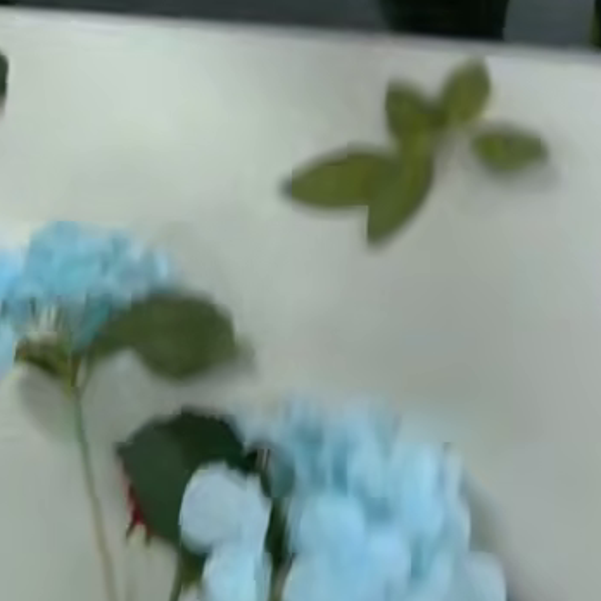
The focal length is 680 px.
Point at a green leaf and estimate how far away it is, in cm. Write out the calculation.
Location: (354, 177)
Opposite edges: (339, 154), (339, 208)
Apparent span = 208 - 154 = 54 px
Real span ≈ 3.5 cm
Distance = focal length * real span / apparent span = 680 * 3.5 / 54 = 44.1 cm
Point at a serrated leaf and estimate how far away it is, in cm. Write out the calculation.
Location: (411, 180)
Opposite edges: (369, 240), (429, 155)
Apparent span = sqrt((429 - 369)^2 + (240 - 155)^2) = 104 px
Real span ≈ 5.9 cm
Distance = focal length * real span / apparent span = 680 * 5.9 / 104 = 38.6 cm
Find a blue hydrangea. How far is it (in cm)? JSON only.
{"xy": [69, 284], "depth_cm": 37.7}
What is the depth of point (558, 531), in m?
0.33
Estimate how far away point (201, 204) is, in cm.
48.5
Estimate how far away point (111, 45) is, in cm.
58.0
